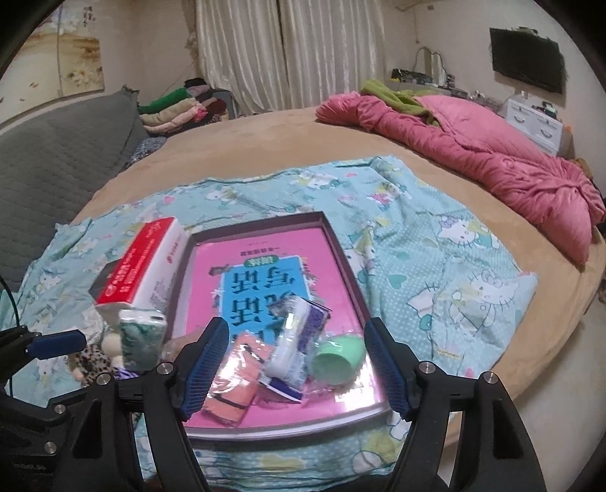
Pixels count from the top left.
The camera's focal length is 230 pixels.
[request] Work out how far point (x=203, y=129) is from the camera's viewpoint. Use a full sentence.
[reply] Looking through the camera, point (x=203, y=129) is about 135.2 cm away.
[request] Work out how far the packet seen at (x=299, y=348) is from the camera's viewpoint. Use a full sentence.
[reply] Looking through the camera, the packet seen at (x=299, y=348) is about 20.7 cm away.
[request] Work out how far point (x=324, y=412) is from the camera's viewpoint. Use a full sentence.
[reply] Looking through the camera, point (x=324, y=412) is about 18.3 cm away.
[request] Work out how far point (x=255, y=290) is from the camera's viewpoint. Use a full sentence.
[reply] Looking through the camera, point (x=255, y=290) is about 30.0 cm away.
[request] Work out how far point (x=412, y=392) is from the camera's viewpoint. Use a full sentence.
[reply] Looking through the camera, point (x=412, y=392) is about 6.2 cm away.
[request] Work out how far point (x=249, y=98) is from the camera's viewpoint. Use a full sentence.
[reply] Looking through the camera, point (x=249, y=98) is about 221.3 cm away.
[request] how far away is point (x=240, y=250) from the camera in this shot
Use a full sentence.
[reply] From the viewpoint of this photo, point (x=240, y=250) is 35.9 cm away.
